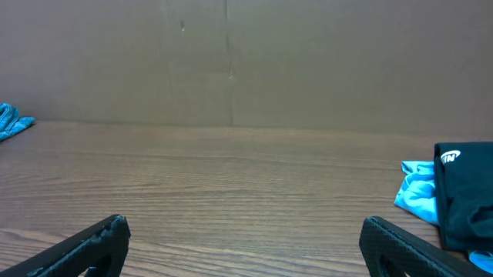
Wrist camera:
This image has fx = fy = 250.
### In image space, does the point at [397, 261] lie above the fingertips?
No.

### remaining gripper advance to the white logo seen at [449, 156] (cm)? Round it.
It's 24 cm.

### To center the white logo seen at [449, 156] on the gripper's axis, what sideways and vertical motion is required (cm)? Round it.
Move 29 cm to the right and 10 cm down.

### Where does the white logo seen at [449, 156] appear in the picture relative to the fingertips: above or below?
The white logo seen at [449, 156] appears above the fingertips in the picture.

